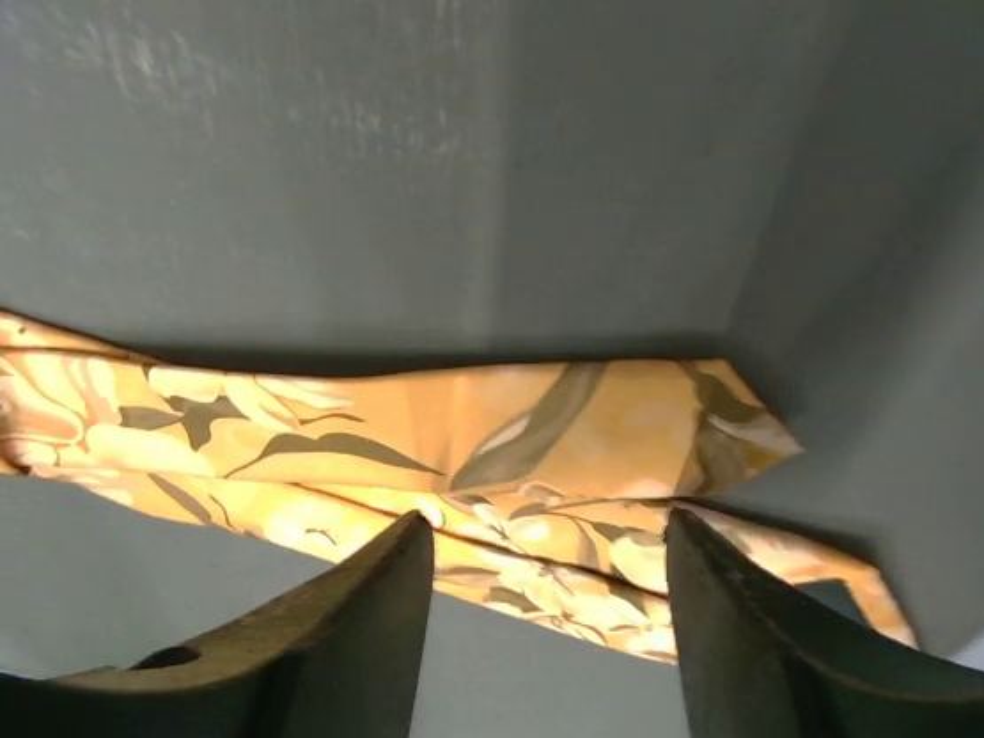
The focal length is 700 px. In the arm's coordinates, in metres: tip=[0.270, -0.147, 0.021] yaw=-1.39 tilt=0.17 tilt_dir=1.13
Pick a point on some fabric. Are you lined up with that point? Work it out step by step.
Fabric: pixel (545, 471)
Going straight down, the gripper lands at: (552, 513)
Offset right in the picture ≈ -0.001 m
Offset up in the picture ≈ 0.016 m
Picture right, in the arm's axes = (cos(yaw), sin(yaw)) = (cos(-1.39), sin(-1.39)) = (0.180, -0.984)
Picture up, in the arm's axes = (-sin(yaw), cos(yaw)) = (0.984, 0.180)
Move = offset right * picture right + offset up * picture up = -0.001 * (0.180, -0.984) + 0.016 * (0.984, 0.180) = (0.016, 0.004) m
New position = tip + move = (0.270, -0.147) + (0.016, 0.004) = (0.286, -0.143) m
Distance to move = sqrt(0.016^2 + 0.004^2) = 0.016 m
Lined up (within 0.02 m)? 0.016 < 0.02, so yes
